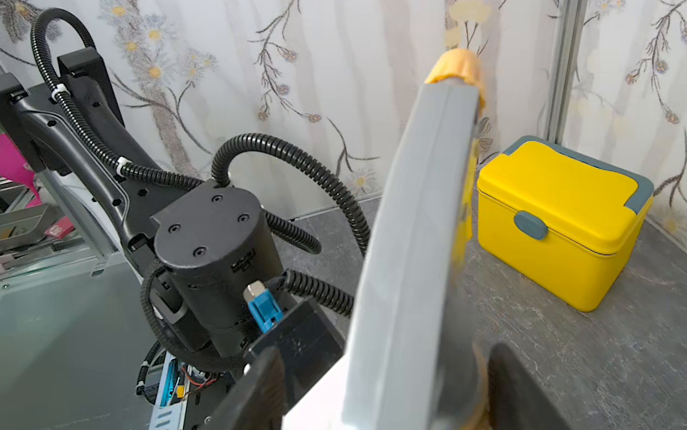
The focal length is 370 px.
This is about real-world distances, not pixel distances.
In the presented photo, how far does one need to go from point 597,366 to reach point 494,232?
0.704 feet

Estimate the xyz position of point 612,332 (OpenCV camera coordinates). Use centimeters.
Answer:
(38.2, 15.3, 52.5)

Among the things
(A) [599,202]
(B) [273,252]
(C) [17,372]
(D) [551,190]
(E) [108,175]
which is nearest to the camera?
(B) [273,252]

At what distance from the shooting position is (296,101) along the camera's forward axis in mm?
729

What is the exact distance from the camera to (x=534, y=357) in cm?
52.7

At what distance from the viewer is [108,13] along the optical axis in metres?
0.600

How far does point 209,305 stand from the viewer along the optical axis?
9.09 inches

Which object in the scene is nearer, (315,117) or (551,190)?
(551,190)

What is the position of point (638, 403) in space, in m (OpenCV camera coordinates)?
(0.363, 0.213, 0.463)

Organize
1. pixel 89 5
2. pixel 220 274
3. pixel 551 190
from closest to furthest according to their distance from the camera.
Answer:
pixel 220 274
pixel 551 190
pixel 89 5

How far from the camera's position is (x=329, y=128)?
2.543 ft

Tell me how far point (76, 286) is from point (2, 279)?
0.590ft

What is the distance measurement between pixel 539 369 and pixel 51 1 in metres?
0.875

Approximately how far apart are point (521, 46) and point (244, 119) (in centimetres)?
58.3

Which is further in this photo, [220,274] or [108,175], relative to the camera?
[108,175]

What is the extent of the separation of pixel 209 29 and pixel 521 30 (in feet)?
1.962

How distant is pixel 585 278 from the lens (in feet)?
1.662

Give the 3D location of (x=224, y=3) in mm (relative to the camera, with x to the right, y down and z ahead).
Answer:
(-198, -333, 607)

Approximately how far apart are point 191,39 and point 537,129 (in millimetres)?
764

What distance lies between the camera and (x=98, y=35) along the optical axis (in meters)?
0.619

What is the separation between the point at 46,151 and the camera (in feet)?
1.299

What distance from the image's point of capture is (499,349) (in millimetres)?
95

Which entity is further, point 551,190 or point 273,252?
point 551,190
